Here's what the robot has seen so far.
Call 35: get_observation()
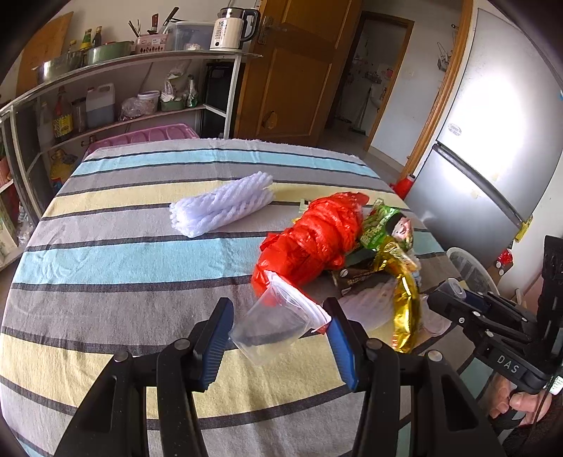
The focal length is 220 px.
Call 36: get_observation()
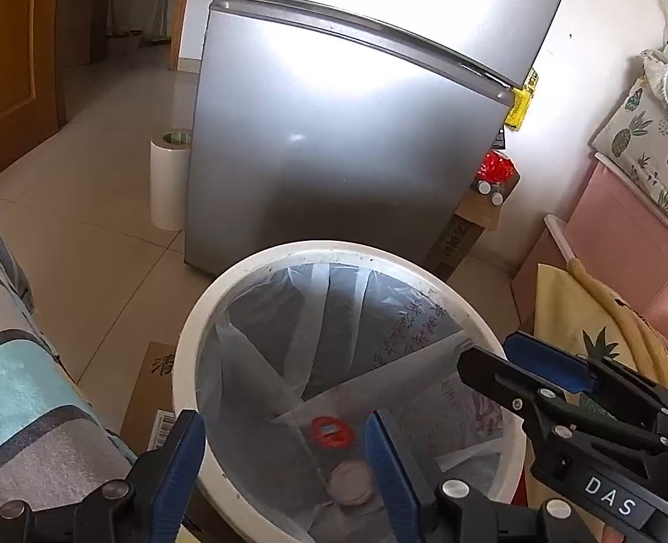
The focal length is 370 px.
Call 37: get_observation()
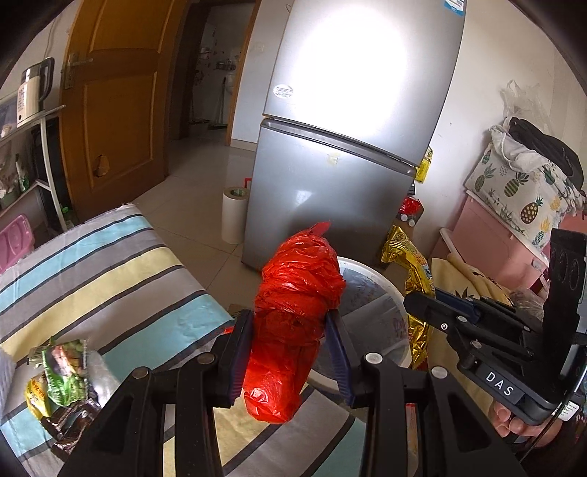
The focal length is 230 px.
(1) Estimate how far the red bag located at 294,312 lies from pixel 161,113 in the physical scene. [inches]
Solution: 62.2 inches
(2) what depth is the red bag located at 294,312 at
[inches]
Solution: 4.2 inches
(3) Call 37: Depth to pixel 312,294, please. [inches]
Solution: 4.4 inches
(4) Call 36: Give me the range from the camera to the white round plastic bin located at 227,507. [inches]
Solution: 5.3 inches
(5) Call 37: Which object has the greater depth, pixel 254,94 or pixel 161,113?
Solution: pixel 254,94
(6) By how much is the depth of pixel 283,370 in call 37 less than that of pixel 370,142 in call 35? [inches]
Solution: 86.0 inches
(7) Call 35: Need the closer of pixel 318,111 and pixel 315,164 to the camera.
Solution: pixel 315,164
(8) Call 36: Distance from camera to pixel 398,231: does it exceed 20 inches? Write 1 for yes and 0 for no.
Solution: 1
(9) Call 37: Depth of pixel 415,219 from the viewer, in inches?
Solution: 37.3 inches
